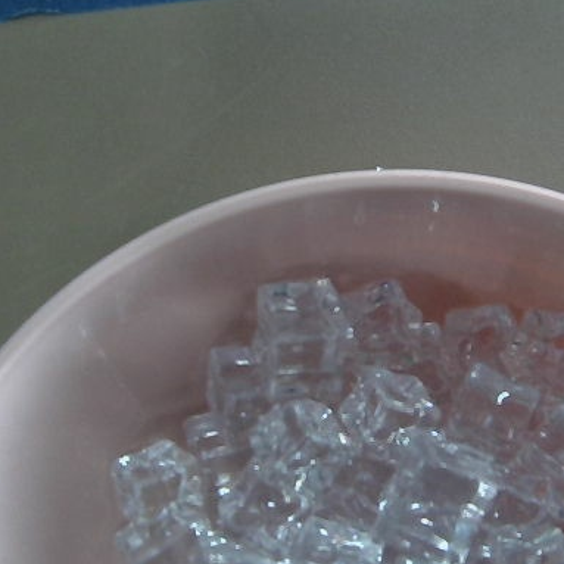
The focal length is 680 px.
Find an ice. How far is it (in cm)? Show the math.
Position in the image: (386, 401)
Endpoints: (339, 415), (425, 389)
Apparent size = √((425 − 339)² + (415 − 389)²) = 90 px
True size ≈ 2.4 cm
Depth = focal length × true size ÷ apparent size = 680 × 2.4 ÷ 90 = 18.1 cm
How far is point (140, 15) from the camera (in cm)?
23.6
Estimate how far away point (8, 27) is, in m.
0.24
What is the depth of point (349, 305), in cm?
18.2
